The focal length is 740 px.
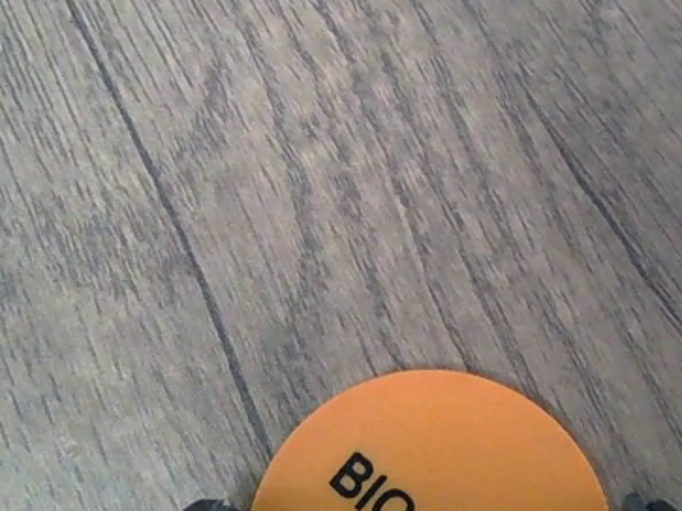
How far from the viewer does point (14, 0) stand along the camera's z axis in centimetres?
12.8

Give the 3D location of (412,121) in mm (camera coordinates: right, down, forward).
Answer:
(11, -21, 115)

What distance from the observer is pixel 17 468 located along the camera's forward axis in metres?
0.10

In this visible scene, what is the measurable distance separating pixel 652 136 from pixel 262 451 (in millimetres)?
76

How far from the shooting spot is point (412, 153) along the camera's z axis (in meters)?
0.11

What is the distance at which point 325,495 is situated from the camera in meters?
0.09

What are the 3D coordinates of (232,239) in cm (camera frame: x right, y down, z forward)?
(-1.6, -0.2, 11.2)

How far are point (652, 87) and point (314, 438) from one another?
2.97 inches

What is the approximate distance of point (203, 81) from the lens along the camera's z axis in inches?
4.74

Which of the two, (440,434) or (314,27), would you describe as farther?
(314,27)

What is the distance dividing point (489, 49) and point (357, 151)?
0.090 feet

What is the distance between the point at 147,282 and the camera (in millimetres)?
112

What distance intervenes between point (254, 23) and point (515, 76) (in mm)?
43

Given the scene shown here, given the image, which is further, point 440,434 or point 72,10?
point 72,10

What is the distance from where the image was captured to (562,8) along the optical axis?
118 millimetres

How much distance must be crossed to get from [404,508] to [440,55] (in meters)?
0.07

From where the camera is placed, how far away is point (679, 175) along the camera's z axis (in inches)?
4.27

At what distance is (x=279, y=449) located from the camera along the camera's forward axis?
0.319 feet

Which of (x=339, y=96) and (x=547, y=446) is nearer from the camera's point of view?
(x=547, y=446)

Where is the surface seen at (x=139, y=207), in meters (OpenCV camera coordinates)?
(-0.030, -0.007, 0.115)

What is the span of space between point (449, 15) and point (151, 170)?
5.4cm
